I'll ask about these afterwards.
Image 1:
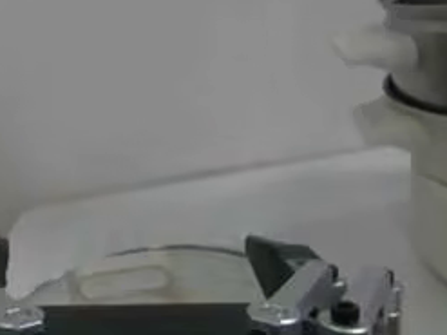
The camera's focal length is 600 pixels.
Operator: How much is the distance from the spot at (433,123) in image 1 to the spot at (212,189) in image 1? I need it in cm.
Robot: 35.8
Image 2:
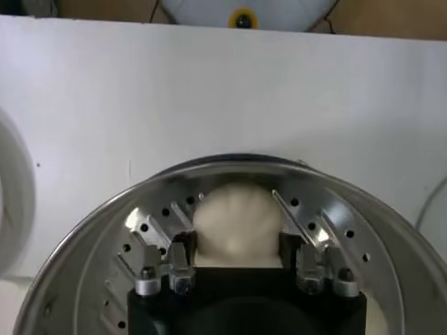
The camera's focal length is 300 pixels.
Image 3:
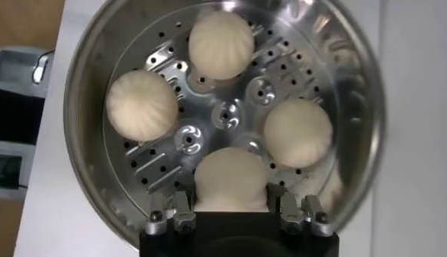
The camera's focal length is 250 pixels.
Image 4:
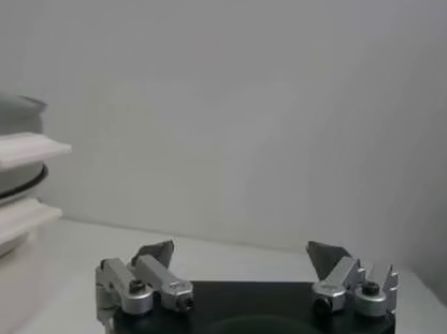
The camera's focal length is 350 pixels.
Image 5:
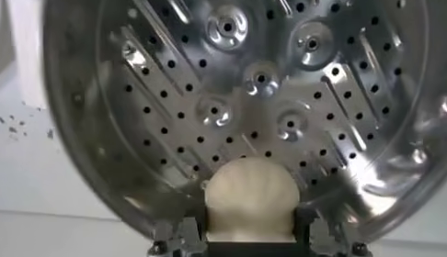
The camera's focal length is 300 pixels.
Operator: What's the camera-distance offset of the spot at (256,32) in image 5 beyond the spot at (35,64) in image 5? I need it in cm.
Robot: 4.8
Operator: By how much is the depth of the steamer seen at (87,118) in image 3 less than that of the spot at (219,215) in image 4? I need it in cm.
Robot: 33.9
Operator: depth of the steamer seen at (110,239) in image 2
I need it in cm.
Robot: 24.7
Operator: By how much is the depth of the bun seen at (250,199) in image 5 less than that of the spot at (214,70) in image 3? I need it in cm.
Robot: 5.4
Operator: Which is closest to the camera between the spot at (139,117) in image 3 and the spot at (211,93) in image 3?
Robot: spot at (139,117) in image 3
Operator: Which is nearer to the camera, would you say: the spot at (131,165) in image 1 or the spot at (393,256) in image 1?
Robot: spot at (393,256) in image 1
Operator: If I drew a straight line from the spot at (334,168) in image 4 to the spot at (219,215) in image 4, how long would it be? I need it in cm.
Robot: 19.9
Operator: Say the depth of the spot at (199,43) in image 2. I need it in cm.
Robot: 38.5
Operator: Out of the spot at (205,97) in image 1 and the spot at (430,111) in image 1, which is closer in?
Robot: spot at (430,111) in image 1
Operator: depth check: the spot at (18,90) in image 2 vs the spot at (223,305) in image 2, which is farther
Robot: spot at (18,90) in image 2
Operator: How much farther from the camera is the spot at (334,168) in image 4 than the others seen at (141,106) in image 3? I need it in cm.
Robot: 30.2
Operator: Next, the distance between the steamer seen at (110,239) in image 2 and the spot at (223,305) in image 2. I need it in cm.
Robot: 14.7
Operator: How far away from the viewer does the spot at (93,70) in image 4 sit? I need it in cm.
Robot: 58.6
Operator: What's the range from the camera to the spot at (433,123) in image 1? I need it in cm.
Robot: 44.1
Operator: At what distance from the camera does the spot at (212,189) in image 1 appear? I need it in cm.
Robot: 75.8
